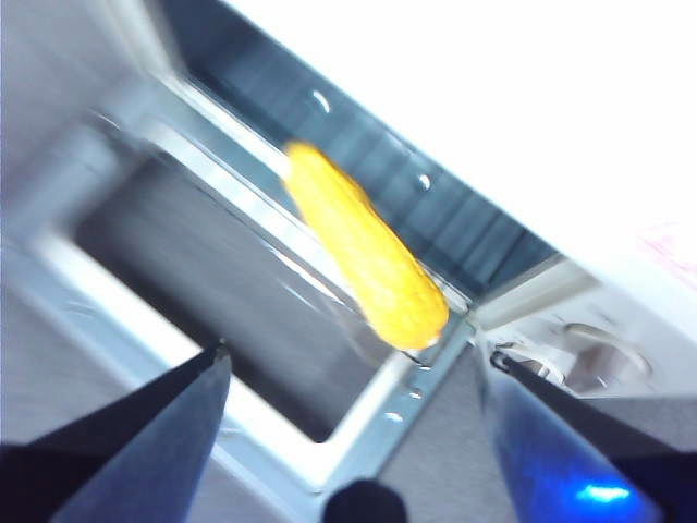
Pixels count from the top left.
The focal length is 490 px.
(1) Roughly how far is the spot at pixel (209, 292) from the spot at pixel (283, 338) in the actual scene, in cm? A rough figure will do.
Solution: That's roughly 6 cm.
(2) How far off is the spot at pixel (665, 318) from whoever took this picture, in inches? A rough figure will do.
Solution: Depth: 7 in.
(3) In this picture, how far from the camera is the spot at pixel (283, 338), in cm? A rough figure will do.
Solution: 35 cm or so.
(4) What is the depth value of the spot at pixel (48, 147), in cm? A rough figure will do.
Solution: It's roughly 37 cm from the lens.
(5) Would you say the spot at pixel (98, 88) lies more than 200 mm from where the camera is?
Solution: Yes
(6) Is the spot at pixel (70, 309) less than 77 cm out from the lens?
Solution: Yes
